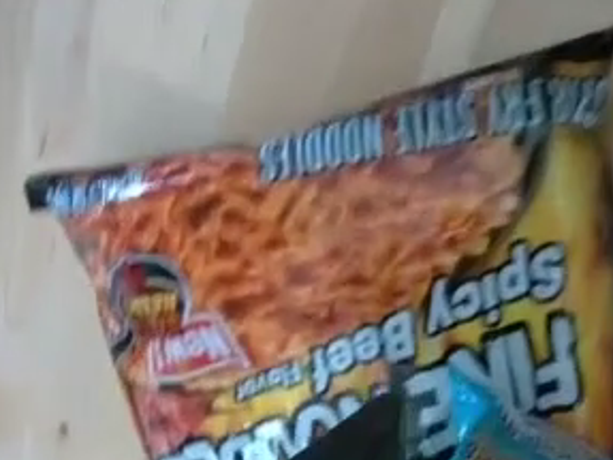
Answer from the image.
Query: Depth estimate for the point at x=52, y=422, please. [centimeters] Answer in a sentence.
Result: Looking through the camera, the point at x=52, y=422 is about 23.8 cm away.
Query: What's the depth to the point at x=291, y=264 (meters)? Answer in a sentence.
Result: The camera sees the point at x=291, y=264 at a depth of 0.150 m.
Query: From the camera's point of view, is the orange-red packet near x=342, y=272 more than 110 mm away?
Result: yes
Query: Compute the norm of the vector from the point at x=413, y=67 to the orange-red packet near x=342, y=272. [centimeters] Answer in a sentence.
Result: The estimated distance from the orange-red packet near x=342, y=272 to the point at x=413, y=67 is 5.0 cm.
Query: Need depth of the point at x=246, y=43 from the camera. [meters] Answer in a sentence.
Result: The point at x=246, y=43 has a depth from the camera of 0.179 m.
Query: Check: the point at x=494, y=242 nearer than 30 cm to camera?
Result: yes
